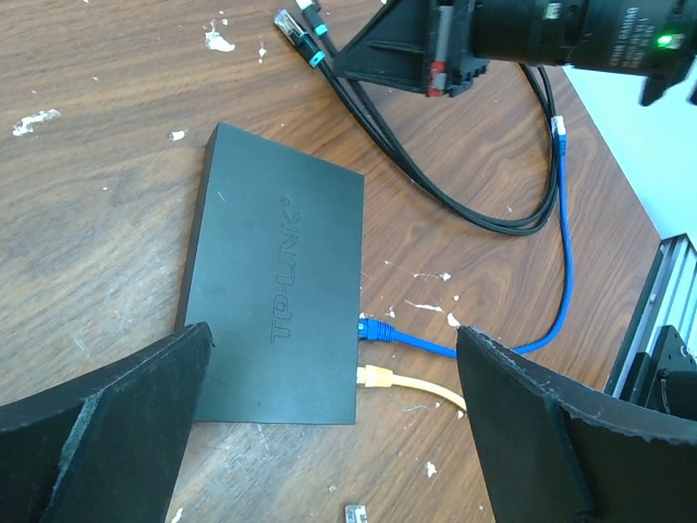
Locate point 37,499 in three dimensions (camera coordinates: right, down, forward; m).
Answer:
(-0.051, 0.038, 0.067)

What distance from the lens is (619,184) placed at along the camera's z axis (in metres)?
0.572

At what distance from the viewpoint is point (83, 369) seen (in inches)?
7.70

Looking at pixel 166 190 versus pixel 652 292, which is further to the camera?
pixel 652 292

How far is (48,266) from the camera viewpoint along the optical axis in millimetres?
198

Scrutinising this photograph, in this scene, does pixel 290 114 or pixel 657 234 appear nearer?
pixel 290 114

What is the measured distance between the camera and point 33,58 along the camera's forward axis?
217mm

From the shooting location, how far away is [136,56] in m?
0.247

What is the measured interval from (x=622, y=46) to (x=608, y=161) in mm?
413

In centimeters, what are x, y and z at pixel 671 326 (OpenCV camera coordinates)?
(39.3, 7.6, 52.2)

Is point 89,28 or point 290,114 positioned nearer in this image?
point 89,28

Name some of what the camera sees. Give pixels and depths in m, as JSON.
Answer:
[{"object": "switch", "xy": [279, 295], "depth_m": 0.232}]

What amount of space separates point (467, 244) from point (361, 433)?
18.4cm

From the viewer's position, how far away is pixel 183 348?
12.5 cm

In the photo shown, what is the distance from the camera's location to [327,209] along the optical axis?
0.865 feet

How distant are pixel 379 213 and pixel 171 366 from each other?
0.225 m

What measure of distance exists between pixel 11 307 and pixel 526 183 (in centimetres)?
43.2

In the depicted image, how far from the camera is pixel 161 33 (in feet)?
0.852
